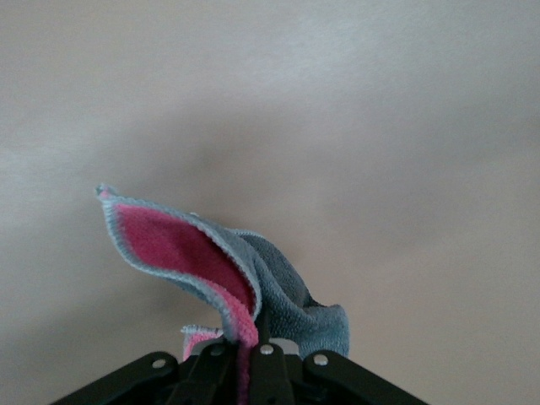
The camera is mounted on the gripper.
(1) How far off is point (48,94) from point (68,43) (mm)?
Solution: 50 mm
(2) How far off is point (24,238) from point (378,343) (mm)?
Solution: 408 mm
(3) How far off is point (110,99) from point (163,284) (mm)?
Solution: 195 mm
(4) depth from camera for point (110,99)
In mm, please.
Solution: 294 mm
(5) Check the photo: how much farther is point (378,343) than point (48,94) (mm)?
Solution: 97 mm
(6) Depth reading at point (177,278) (mm)?
Solution: 139 mm
(7) Depth estimate for point (68,43), please. In mm, please.
Solution: 278 mm
(8) How far back from the lens is point (163,284) (mm)?
Solution: 356 mm
